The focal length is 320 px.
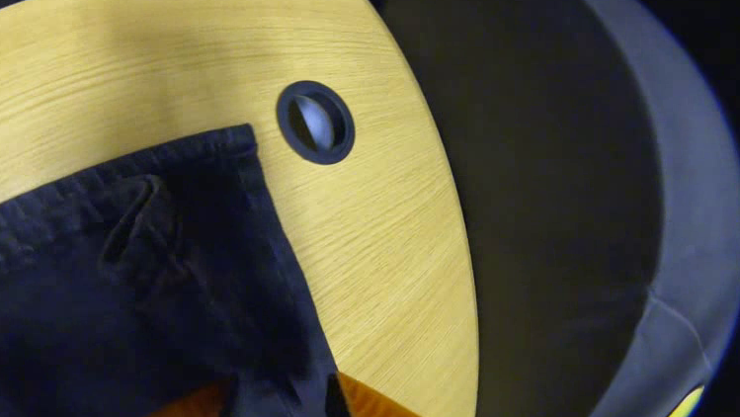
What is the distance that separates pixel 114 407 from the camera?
78 mm

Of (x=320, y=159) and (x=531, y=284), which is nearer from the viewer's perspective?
(x=320, y=159)

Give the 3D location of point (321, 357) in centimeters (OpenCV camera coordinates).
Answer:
(-2.7, 10.7, 17.9)

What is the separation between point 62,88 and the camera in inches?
3.40

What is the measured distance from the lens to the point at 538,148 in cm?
24.5

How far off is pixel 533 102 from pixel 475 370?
0.39 metres

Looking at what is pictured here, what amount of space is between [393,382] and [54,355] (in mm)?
263

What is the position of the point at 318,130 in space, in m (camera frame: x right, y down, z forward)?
(-0.032, -0.060, 0.207)

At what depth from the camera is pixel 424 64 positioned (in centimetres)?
27.6

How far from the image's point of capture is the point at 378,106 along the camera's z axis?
0.27 m

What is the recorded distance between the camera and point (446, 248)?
324 millimetres

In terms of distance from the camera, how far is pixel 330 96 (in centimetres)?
21.8

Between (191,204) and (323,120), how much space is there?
0.383 feet

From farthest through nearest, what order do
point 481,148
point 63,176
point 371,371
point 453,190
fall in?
1. point 453,190
2. point 481,148
3. point 371,371
4. point 63,176

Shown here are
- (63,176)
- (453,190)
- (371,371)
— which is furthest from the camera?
(453,190)

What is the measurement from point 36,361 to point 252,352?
4.46 inches

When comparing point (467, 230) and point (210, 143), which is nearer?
point (210, 143)

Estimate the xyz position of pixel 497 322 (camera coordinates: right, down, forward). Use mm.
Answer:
(162, 146, 340)

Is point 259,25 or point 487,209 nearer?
point 259,25

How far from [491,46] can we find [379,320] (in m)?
0.28

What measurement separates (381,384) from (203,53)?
12.17 inches

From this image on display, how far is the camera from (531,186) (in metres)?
0.26

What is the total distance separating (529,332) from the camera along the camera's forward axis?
1.015ft
